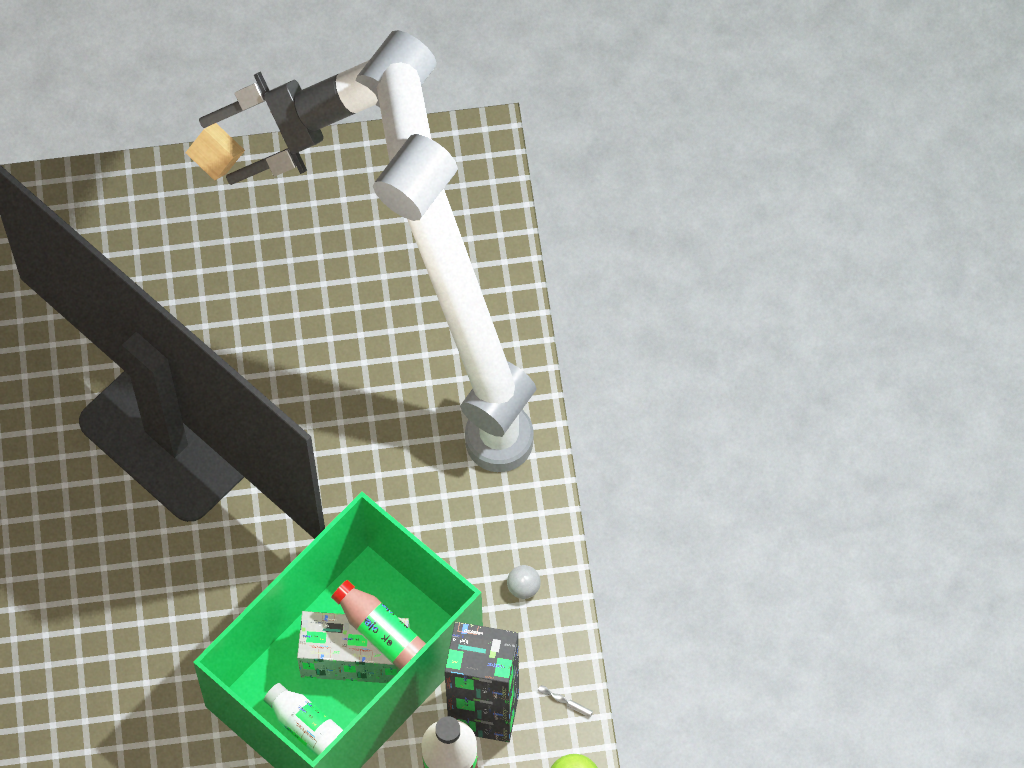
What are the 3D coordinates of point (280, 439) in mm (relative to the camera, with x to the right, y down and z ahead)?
(-276, 66, 4051)

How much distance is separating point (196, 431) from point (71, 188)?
1.472 feet

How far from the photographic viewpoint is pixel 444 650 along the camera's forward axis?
4.19m

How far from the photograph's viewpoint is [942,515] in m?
5.38

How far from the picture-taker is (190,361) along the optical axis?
4.10 m

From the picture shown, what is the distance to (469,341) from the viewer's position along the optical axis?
4.13m

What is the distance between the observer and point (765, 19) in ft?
18.85

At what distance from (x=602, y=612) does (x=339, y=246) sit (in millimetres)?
1018

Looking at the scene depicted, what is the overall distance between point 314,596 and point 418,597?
0.13 metres

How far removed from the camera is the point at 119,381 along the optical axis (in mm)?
4447

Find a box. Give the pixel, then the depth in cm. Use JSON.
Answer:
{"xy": [340, 651], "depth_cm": 422.2}

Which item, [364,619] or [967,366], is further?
[967,366]

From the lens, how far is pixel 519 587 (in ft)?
14.10

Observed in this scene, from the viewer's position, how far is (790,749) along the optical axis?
17.130ft

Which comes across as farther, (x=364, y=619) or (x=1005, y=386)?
(x=1005, y=386)

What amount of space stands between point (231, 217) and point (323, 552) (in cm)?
56.0

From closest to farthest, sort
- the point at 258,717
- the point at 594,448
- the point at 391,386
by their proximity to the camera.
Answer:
the point at 258,717
the point at 391,386
the point at 594,448

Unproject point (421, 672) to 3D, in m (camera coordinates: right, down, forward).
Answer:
(-0.111, 0.354, 4.175)
